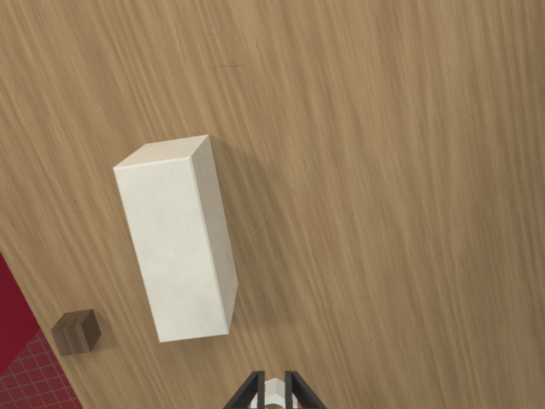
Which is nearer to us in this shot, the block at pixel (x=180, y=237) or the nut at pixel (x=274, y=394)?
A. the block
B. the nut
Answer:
A. the block
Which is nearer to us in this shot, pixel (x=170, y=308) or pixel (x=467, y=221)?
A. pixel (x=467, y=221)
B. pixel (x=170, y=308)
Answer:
B. pixel (x=170, y=308)
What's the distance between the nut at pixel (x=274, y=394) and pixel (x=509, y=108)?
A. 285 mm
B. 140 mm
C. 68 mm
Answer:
A. 285 mm
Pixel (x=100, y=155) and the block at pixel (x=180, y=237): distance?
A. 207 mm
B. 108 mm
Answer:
B. 108 mm
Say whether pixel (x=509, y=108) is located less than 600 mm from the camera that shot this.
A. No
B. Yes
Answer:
B. Yes
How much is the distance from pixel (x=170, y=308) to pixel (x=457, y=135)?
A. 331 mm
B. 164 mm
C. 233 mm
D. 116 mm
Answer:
C. 233 mm
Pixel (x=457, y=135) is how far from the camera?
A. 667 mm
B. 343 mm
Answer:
B. 343 mm
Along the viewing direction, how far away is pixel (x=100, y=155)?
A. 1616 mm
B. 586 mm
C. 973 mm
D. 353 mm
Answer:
D. 353 mm
